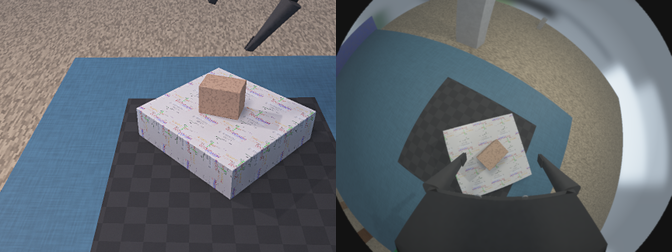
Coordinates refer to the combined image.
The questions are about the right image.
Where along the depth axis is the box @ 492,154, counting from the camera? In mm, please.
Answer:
236 mm.
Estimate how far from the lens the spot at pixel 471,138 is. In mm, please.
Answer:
Its depth is about 276 mm.
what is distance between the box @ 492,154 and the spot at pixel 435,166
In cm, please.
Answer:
It's about 19.2 cm.
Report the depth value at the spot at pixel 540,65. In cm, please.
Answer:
Close to 175.7 cm.
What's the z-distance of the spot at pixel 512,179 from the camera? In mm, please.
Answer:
The depth is 281 mm.
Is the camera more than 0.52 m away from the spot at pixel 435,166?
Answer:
No.
